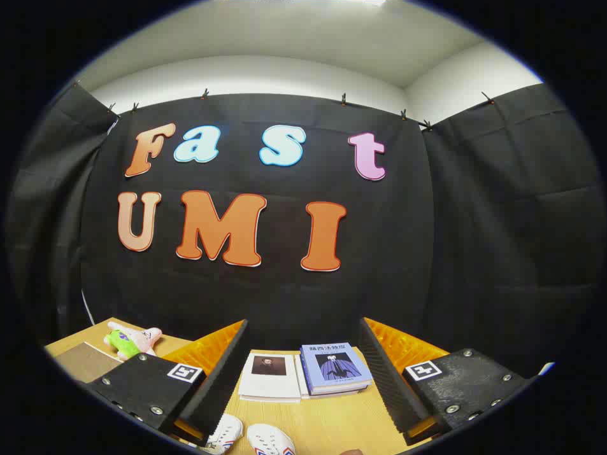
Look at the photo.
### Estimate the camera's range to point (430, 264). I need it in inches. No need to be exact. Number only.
35

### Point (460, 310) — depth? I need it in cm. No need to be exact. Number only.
69

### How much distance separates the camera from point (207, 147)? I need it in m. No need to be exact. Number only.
0.81

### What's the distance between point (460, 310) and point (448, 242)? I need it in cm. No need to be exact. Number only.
39

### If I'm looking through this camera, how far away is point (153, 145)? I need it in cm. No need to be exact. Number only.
78

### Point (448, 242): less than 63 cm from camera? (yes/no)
No.

